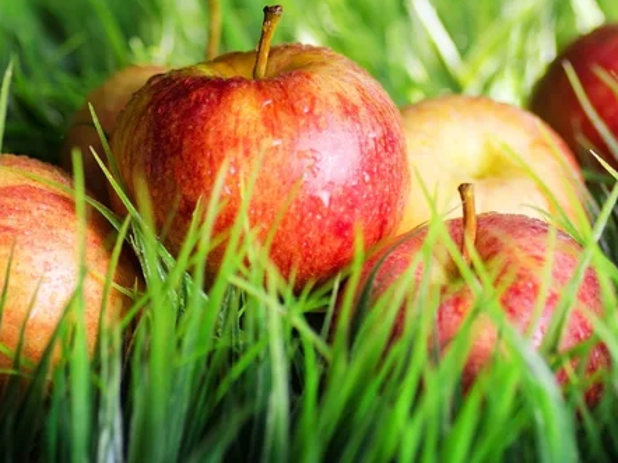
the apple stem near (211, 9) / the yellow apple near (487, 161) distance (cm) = 9.5
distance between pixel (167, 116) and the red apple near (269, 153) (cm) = 2.8
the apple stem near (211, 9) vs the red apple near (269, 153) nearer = red apple
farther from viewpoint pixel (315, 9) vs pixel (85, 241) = pixel (315, 9)
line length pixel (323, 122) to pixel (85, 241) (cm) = 6.6
